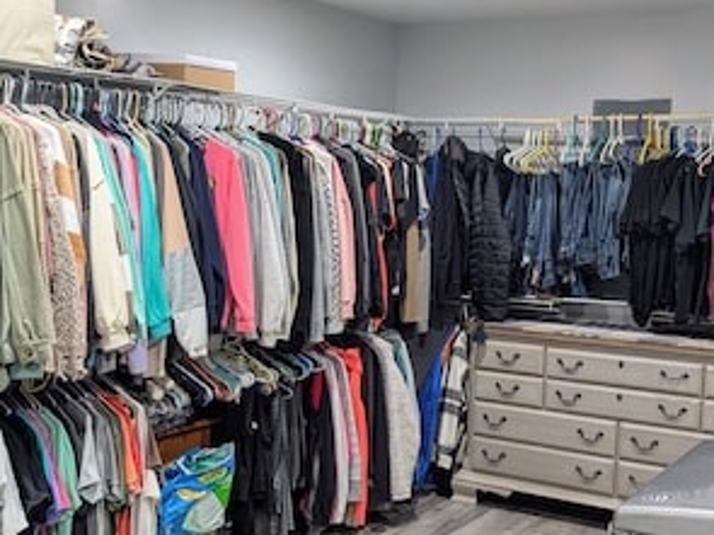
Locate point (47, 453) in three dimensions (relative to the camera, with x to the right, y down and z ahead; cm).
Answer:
(-94, 57, 313)

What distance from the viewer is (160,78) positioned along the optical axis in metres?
3.68

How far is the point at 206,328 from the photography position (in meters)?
3.66

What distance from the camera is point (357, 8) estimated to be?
5.46 m

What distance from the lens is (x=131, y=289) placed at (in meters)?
3.27

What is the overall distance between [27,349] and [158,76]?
1239 mm

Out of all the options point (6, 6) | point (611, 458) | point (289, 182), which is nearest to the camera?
point (6, 6)

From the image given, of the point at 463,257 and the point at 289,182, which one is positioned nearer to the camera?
the point at 289,182

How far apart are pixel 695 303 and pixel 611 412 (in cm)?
61

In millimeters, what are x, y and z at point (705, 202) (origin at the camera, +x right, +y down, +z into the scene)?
(1499, -278, 4628)

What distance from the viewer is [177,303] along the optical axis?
138 inches

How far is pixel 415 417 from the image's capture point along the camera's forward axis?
4.79m

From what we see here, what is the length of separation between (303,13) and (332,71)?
1.28 ft

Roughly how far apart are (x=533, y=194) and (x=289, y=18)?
1450 mm

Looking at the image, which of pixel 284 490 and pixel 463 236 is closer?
pixel 284 490

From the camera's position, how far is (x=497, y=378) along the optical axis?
504 centimetres

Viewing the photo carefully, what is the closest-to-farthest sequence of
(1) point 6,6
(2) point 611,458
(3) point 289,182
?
(1) point 6,6, (3) point 289,182, (2) point 611,458

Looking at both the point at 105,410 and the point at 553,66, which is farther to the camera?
the point at 553,66

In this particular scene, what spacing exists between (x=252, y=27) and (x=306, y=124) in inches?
23.3

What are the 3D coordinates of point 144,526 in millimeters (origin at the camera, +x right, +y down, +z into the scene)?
(-717, 872, 3467)

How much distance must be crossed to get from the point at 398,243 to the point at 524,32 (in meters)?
1.62

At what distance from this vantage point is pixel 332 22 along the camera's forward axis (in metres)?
5.47

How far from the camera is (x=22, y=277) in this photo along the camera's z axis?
2933mm
